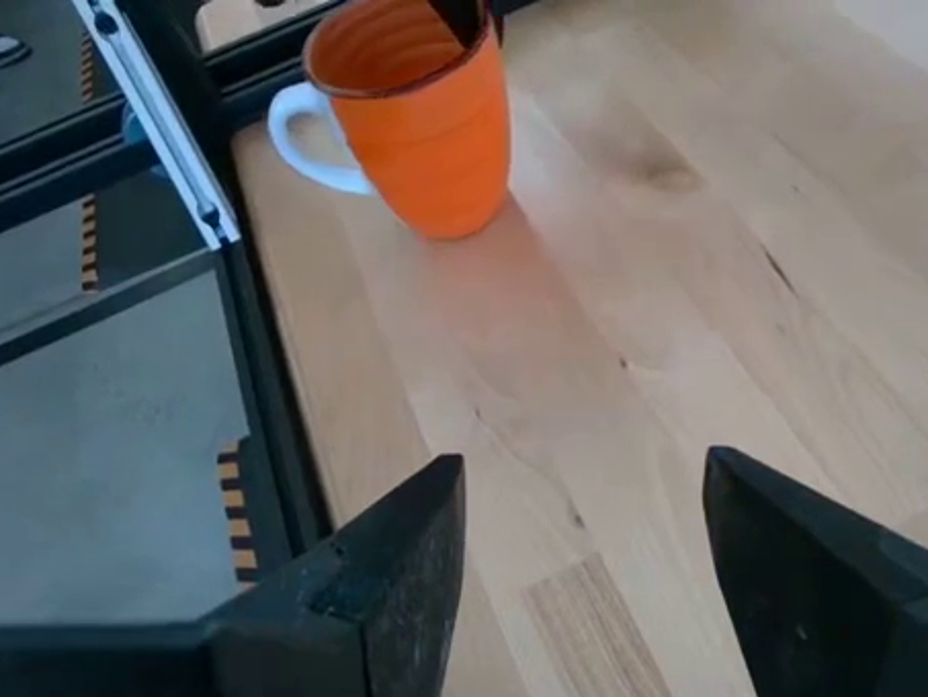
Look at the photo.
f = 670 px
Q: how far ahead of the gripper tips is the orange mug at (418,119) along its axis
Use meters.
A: Approx. 0.212 meters
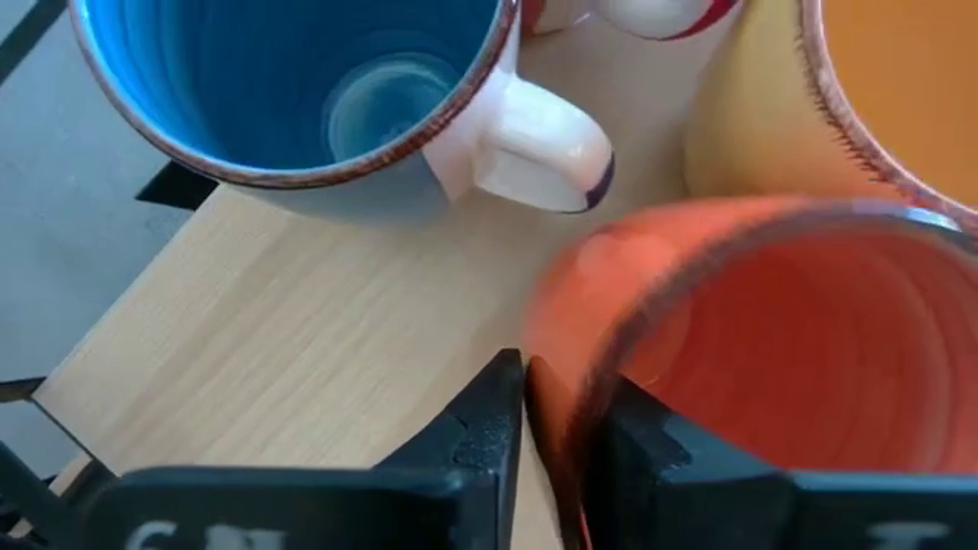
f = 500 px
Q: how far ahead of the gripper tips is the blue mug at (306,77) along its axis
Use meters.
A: Approx. 0.080 meters
